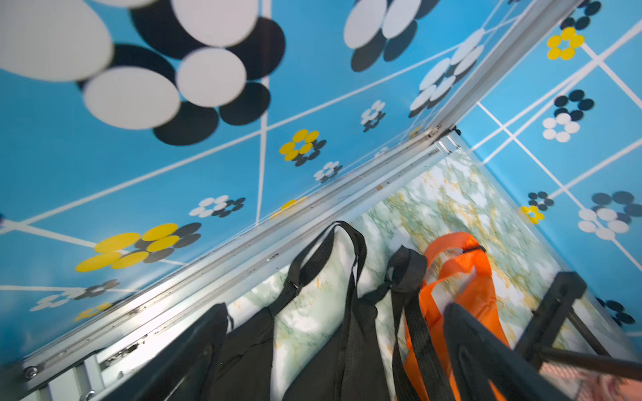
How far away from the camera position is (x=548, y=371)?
0.320 meters

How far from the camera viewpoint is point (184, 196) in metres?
0.189

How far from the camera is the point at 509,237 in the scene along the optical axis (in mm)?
398

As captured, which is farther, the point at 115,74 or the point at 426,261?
the point at 426,261

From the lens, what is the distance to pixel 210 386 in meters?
0.090

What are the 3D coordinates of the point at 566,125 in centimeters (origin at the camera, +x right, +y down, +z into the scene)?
(36.3, -9.1, 34.6)

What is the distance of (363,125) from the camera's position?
291mm

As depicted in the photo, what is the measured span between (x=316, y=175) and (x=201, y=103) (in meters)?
0.213

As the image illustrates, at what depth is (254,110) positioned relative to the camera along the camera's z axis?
15.7 cm

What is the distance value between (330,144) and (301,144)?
0.056 metres

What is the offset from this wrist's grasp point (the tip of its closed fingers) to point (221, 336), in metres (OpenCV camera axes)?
(-0.048, 0.010, 0.003)

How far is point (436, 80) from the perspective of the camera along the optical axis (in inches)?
12.37

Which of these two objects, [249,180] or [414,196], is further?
[414,196]

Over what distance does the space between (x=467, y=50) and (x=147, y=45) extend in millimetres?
344

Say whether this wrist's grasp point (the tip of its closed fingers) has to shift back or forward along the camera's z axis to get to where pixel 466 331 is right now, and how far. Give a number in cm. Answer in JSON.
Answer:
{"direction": "back", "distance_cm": 2.5}

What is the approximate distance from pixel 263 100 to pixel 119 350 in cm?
32.0

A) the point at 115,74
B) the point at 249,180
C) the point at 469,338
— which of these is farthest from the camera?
the point at 249,180

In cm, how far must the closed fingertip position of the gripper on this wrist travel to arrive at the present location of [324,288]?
22.3

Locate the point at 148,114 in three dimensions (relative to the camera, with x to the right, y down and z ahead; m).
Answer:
(-0.096, -0.036, 0.117)

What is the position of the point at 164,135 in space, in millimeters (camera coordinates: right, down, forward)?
(-98, -29, 132)

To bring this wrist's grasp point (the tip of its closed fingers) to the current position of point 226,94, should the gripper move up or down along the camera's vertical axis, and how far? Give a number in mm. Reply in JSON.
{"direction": "up", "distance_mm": 104}

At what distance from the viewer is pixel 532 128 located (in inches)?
15.07

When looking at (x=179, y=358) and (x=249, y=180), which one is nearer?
(x=179, y=358)

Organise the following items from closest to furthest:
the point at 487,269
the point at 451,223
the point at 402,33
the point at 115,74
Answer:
the point at 115,74 < the point at 402,33 < the point at 487,269 < the point at 451,223

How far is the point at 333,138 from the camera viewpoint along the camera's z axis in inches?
10.62

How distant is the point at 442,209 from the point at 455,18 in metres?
0.266

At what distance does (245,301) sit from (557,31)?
539mm
